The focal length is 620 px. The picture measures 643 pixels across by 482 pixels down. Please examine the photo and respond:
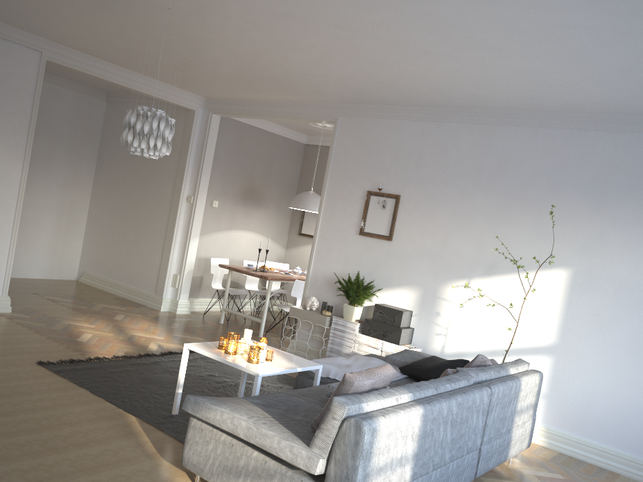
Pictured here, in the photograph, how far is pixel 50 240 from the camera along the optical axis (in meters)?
8.71

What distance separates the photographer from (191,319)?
25.4ft

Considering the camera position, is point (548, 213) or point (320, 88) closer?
point (548, 213)

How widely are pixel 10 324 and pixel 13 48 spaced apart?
8.72 ft

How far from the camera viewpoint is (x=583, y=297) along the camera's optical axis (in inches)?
199

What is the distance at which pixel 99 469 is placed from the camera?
3244 mm

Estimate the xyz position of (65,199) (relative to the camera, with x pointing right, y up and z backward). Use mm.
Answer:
(-3648, 593, -8785)

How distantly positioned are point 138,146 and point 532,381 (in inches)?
128

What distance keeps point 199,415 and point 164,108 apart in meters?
5.96

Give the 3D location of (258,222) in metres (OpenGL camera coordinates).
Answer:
(-0.94, 0.27, -9.14)

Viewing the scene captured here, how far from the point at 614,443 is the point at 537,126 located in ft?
8.84

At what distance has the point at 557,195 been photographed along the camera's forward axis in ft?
17.3

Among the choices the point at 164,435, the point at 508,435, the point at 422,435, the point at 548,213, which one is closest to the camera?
the point at 422,435

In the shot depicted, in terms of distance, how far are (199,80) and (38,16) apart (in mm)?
1831

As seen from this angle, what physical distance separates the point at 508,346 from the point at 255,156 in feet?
15.9

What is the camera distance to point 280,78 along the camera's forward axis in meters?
5.91

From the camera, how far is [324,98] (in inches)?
254

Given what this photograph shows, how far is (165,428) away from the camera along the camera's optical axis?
397 cm

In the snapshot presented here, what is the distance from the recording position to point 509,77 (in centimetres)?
449

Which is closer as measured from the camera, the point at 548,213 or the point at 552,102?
the point at 552,102

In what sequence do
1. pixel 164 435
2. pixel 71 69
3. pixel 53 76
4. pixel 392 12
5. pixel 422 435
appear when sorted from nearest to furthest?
pixel 422 435
pixel 392 12
pixel 164 435
pixel 71 69
pixel 53 76

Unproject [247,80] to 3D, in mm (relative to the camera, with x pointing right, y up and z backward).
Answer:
(-755, 1637, -6286)

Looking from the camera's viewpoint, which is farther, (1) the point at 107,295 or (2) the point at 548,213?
(1) the point at 107,295
